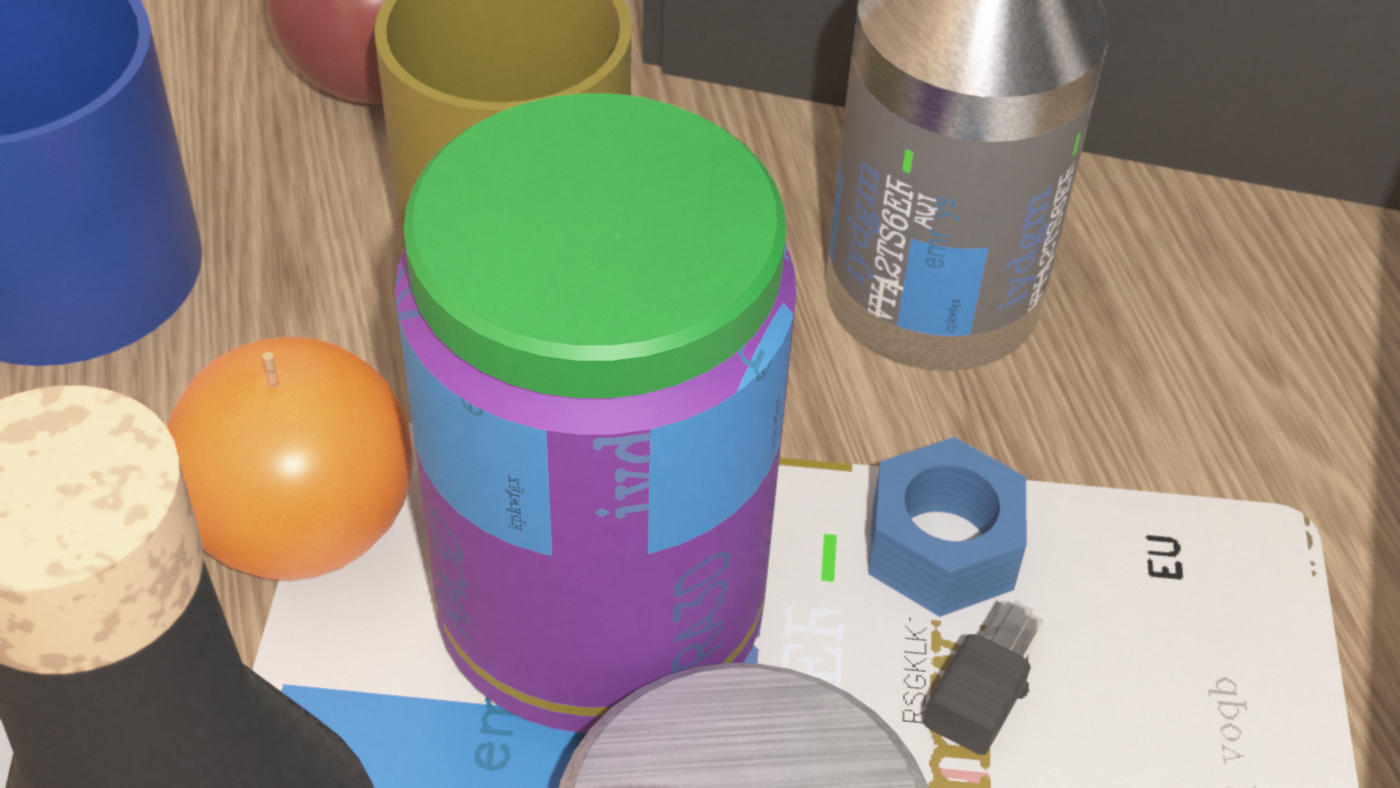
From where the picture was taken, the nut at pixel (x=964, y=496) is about 50.2 cm away.
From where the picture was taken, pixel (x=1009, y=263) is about 51.4 cm away.
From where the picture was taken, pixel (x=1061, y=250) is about 57.7 cm away.
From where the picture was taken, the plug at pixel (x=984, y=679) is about 46.0 cm away.
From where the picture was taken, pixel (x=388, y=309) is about 55.2 cm away.
